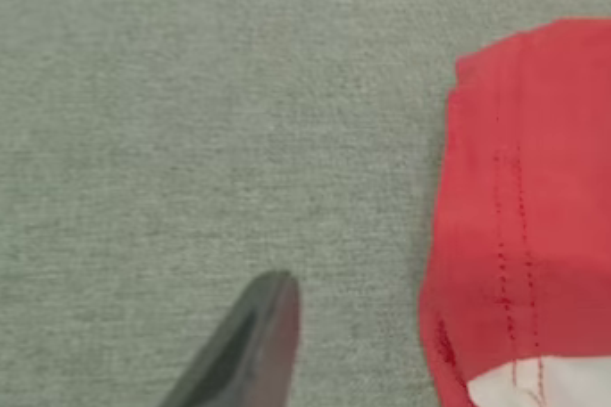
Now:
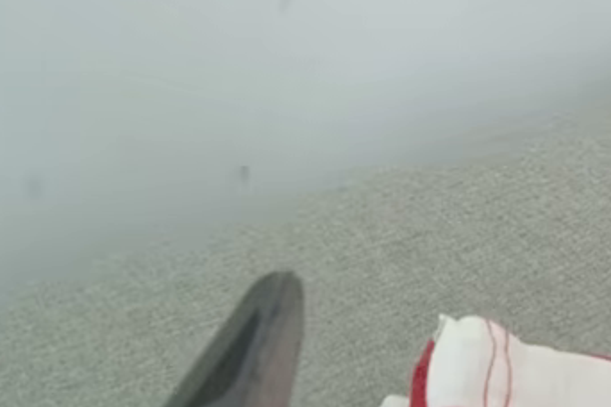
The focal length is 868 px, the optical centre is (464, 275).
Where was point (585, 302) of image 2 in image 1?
out of view
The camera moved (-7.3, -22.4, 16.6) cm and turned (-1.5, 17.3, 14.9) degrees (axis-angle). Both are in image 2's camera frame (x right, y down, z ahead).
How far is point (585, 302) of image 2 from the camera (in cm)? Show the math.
Match in image 1: out of view, so can't triangulate
Depth: about 26.7 cm
